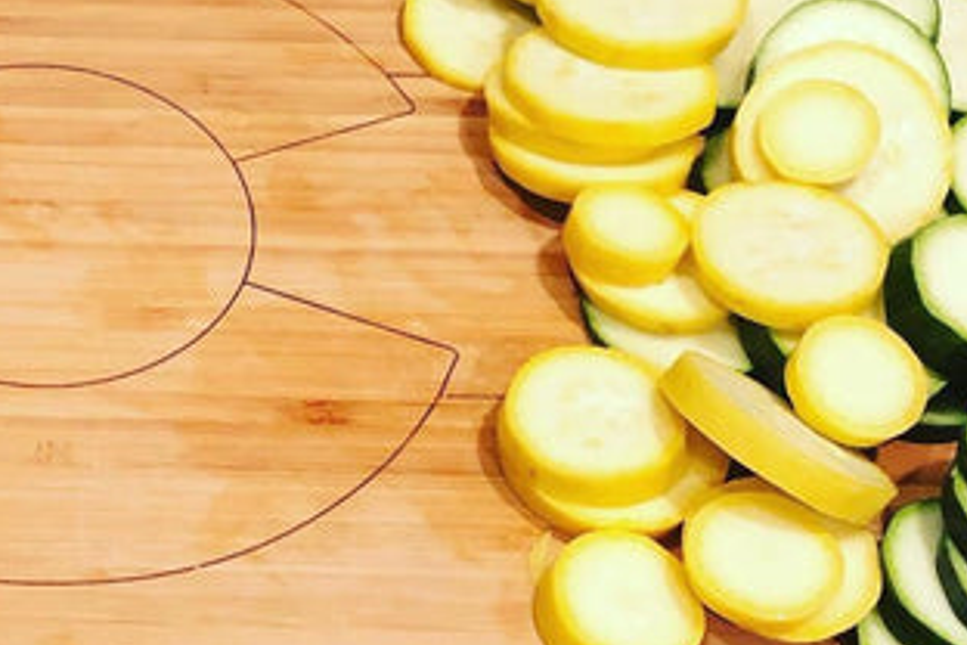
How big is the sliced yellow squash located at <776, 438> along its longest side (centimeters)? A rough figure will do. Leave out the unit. 5
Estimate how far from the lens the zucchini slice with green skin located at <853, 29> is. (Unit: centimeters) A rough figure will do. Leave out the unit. 68
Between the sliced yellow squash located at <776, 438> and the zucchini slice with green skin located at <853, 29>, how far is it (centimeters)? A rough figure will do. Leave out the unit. 13
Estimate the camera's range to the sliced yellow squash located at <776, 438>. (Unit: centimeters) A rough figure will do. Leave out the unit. 59
